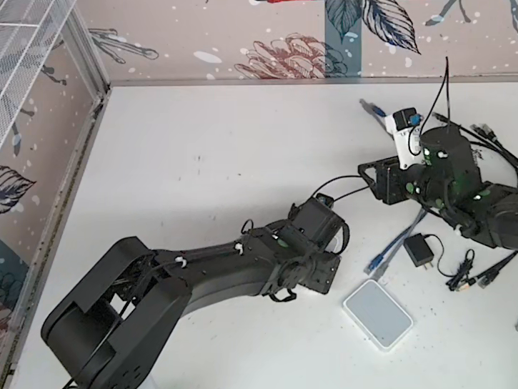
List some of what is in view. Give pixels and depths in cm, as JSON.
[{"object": "black cable gold green plug", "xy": [478, 129], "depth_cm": 114.2}]
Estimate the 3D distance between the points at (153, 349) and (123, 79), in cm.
92.7
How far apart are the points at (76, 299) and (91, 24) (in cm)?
83.9
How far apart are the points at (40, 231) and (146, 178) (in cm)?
22.6
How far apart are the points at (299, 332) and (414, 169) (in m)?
0.334
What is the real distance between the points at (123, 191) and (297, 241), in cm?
49.6
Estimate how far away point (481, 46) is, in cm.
123.4
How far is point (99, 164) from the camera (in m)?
1.110
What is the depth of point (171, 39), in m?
1.205
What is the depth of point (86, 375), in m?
0.449
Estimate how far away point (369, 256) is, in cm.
95.4
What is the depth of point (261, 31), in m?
1.197
